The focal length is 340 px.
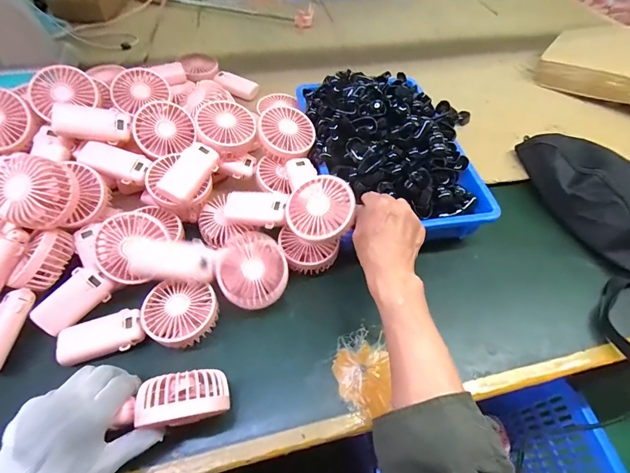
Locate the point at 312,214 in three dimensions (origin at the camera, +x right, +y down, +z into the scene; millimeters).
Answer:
(-3, -28, 421)

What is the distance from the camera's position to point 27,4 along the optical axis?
25.94 inches

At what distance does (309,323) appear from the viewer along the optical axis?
0.452 m

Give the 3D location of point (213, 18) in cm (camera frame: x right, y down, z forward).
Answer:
(-30.1, -64.4, 99.3)

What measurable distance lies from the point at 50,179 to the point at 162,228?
0.134 m

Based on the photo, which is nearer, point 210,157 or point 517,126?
point 210,157

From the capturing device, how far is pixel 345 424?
1.252 feet

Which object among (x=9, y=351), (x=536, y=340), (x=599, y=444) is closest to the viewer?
(x=9, y=351)

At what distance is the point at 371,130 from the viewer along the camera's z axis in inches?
21.29

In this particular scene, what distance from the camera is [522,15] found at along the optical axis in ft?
3.667

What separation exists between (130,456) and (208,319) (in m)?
0.145

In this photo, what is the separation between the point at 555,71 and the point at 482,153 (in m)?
0.340

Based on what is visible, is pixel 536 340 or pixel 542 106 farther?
pixel 542 106

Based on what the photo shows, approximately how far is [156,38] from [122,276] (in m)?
0.726

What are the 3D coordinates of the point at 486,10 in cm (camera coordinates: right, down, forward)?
(58.6, -77.3, 115.1)

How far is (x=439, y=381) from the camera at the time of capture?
30.3 cm

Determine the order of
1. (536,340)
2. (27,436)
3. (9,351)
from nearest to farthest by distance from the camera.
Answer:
(27,436) < (9,351) < (536,340)

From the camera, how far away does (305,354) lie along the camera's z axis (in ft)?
1.401

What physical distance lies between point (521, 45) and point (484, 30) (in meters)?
0.202

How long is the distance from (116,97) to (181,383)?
17.57 inches

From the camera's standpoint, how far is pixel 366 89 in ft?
1.869

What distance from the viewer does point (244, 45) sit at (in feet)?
3.652

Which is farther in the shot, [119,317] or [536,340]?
[536,340]
